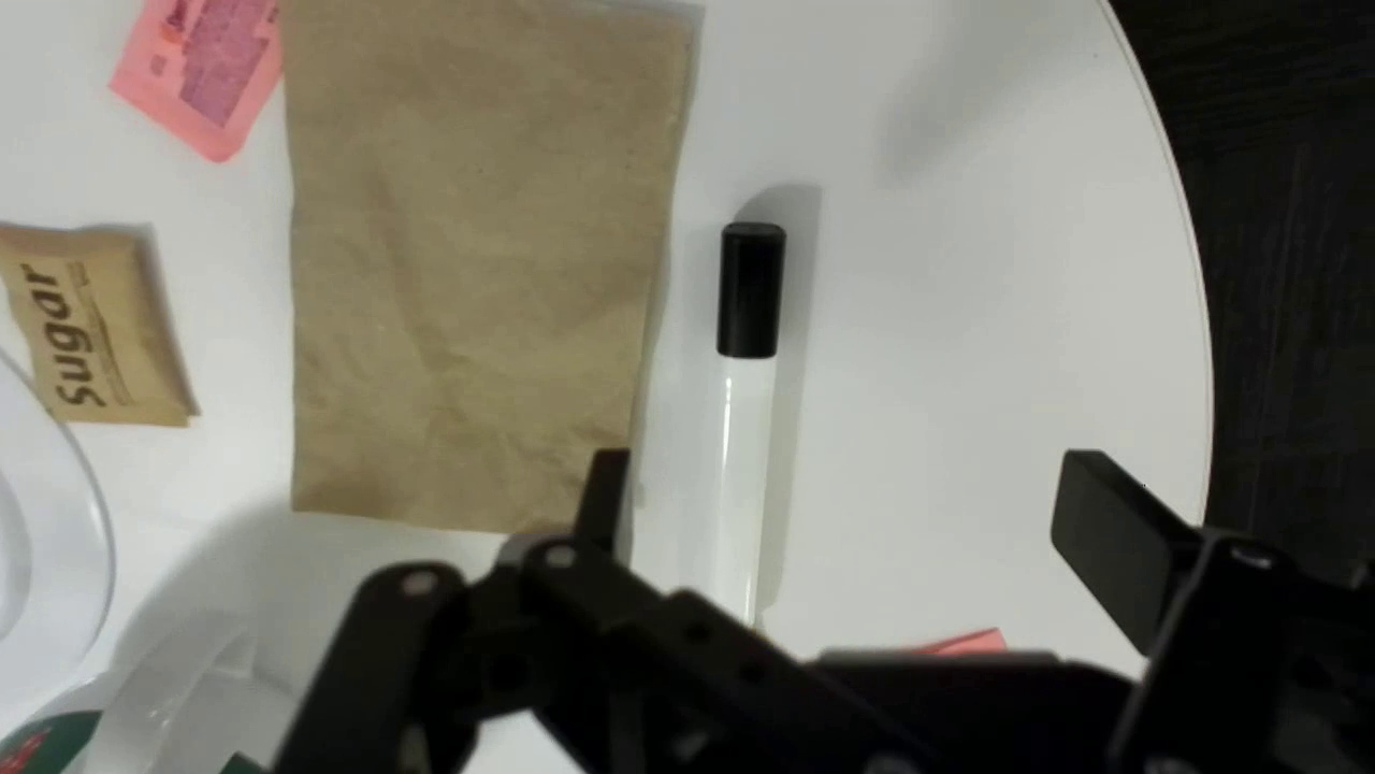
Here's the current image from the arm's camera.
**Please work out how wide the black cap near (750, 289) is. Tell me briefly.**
About 17 millimeters across.

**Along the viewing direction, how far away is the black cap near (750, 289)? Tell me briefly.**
Looks like 213 millimeters.

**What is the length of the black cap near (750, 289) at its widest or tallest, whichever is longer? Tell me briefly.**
It comes to about 37 millimeters.

